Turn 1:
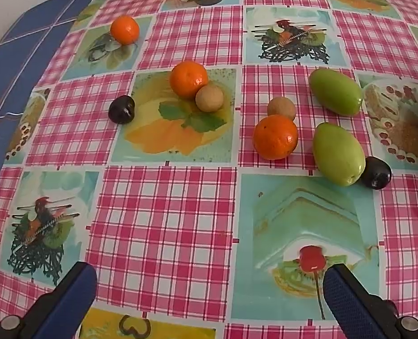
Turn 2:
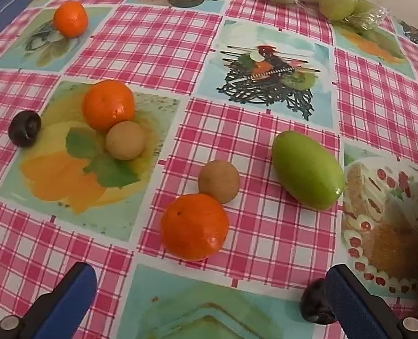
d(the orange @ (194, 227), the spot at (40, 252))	10.5 centimeters.
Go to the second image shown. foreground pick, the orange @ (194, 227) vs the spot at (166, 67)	The orange @ (194, 227).
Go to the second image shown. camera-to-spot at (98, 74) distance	21.9 centimeters.
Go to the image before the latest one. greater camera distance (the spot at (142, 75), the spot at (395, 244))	The spot at (142, 75).
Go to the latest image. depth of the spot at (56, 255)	14.8 centimeters.
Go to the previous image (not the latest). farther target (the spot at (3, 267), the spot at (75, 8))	The spot at (75, 8).
